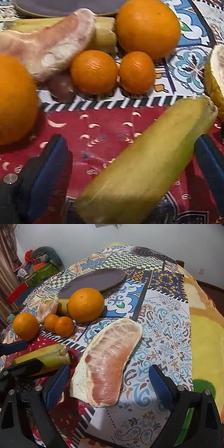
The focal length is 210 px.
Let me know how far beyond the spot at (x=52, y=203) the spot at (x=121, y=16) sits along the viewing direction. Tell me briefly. About 5.0 centimeters further away.
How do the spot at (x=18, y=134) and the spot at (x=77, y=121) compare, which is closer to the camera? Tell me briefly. The spot at (x=18, y=134).
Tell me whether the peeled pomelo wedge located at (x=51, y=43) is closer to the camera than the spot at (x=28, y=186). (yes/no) no
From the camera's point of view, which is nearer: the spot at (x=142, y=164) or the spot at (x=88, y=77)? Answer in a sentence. The spot at (x=142, y=164) is in front.
